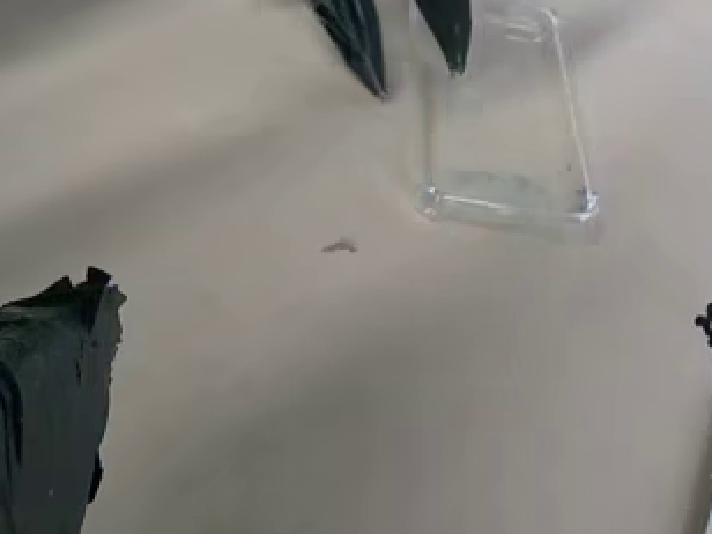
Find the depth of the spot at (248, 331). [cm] Around 23.6 centimetres.
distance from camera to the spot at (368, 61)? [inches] Around 12.1 inches.
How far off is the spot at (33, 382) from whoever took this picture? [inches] Around 3.0 inches.
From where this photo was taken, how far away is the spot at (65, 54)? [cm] Around 29.8 centimetres.
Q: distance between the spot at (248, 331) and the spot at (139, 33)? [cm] Around 13.2 centimetres.
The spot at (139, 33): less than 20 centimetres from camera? No.
